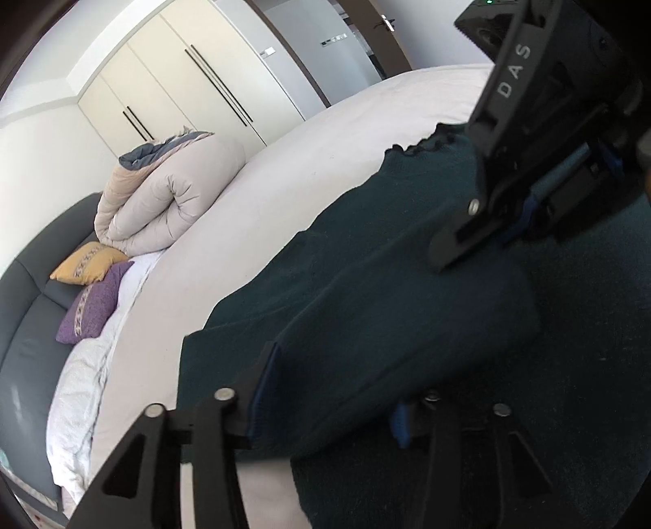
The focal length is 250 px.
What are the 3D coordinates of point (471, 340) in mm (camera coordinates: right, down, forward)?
(63, 26, 92)

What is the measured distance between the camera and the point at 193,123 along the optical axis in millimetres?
1324

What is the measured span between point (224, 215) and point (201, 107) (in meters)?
1.455

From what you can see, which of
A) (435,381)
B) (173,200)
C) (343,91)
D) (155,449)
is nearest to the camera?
(155,449)

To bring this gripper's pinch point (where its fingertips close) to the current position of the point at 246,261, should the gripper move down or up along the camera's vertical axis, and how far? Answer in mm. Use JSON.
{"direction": "up", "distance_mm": 57}

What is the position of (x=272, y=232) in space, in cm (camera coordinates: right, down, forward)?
(-6.8, -6.0, 30.9)

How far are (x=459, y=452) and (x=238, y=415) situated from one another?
70 mm

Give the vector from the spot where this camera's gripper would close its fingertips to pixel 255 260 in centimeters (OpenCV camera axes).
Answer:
(-8.2, -5.7, 15.3)

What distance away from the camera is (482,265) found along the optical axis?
0.108m

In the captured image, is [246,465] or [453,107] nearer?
[246,465]

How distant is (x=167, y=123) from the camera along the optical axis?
4.119 ft

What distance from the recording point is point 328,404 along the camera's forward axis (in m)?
0.109

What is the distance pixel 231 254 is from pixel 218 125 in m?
1.603

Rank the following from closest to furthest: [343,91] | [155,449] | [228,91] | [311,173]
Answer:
[155,449]
[311,173]
[228,91]
[343,91]

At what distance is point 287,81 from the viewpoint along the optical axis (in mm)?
1482

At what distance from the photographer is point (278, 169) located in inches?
21.01

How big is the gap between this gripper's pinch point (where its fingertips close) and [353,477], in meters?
0.072

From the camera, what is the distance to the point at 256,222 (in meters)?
0.367

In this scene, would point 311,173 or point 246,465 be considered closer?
point 246,465

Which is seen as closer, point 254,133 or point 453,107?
point 453,107

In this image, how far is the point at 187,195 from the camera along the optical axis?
69.3 centimetres

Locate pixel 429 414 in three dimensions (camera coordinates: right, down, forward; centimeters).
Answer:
(3.5, 4.6, 7.1)

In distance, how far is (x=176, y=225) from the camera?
0.735 meters

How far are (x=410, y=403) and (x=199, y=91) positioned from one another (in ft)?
6.563

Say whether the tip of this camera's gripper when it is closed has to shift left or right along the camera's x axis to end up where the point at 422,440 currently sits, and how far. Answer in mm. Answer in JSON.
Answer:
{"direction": "right", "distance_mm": 31}

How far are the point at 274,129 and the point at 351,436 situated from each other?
1.865m

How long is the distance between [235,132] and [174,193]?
107.1cm
